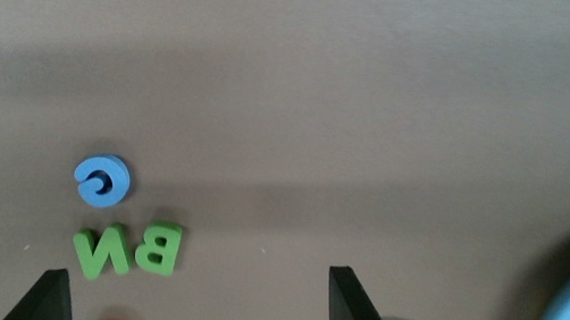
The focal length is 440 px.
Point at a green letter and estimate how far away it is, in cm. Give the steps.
Position in the image: (110, 247)
Endpoints: (79, 259), (126, 245)
Size in the image = sqrt((126 - 79)^2 + (259 - 245)^2) = 49 px
Real size: about 3.2 cm
Depth = focal length * real size / size in the image = 440 * 3.2 / 49 = 28.7 cm
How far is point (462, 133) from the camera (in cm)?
25.2
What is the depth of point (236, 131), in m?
0.26
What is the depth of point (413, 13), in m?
0.24
